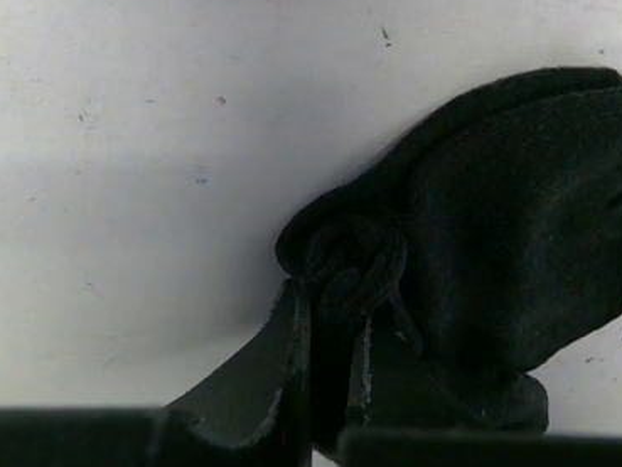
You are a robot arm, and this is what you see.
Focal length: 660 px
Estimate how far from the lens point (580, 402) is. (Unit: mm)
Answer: roughly 232 mm
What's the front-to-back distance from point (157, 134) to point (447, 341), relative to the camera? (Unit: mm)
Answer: roughly 45 mm
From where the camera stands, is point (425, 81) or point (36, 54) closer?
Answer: point (36, 54)
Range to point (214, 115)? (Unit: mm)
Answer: roughly 130 mm
